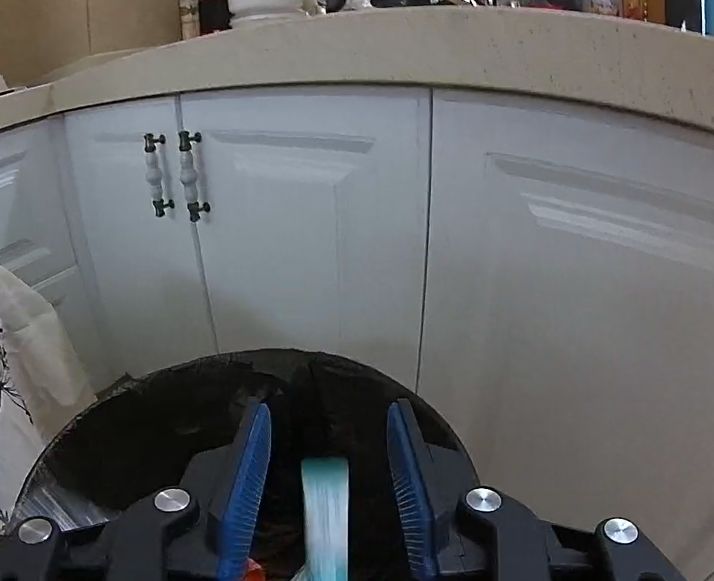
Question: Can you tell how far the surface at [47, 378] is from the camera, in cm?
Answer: Looks like 44.8 cm.

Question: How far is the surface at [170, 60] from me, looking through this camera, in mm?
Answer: The camera is 467 mm from the surface at [170, 60].

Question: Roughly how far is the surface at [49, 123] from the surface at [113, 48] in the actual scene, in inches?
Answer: I'd say 9.9 in.

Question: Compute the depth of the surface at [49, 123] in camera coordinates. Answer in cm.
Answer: Estimated at 69.3 cm.

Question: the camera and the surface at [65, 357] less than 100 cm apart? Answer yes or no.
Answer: Yes.

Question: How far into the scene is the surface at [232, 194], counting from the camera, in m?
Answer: The depth is 0.534 m.

